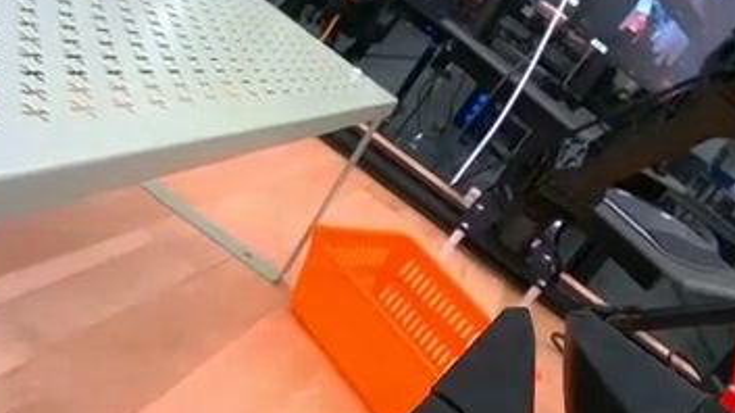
camera depth of the surface at (296, 28) (millimetres): 461
camera depth of the surface at (502, 92) (millimetres): 1435
camera depth of the surface at (325, 169) (millimetres): 785
camera depth of the surface at (488, 74) (millimetres): 1469
camera depth of the surface at (11, 1) (millimetres): 206
camera depth of the surface at (257, 74) (millimetres): 299
